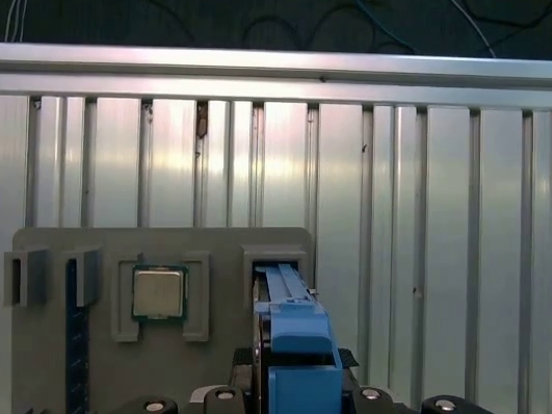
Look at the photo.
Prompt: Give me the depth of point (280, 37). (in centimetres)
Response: It's about 114.0 centimetres away.

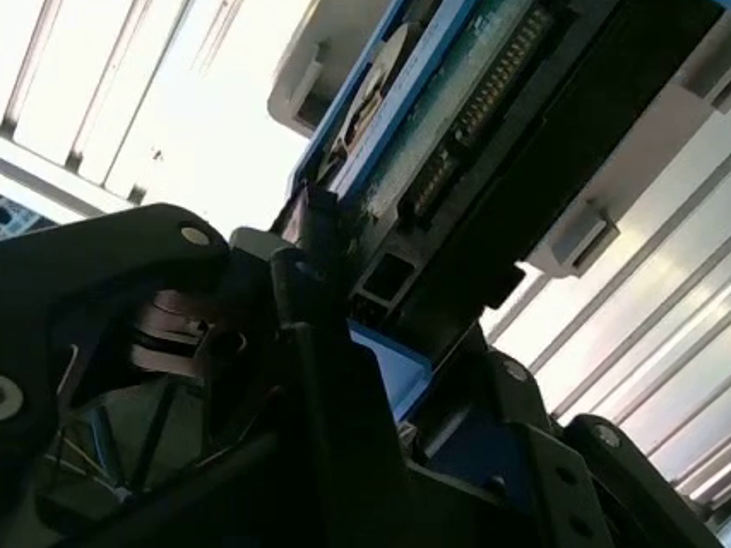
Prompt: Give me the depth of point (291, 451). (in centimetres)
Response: It's about 8.4 centimetres away.

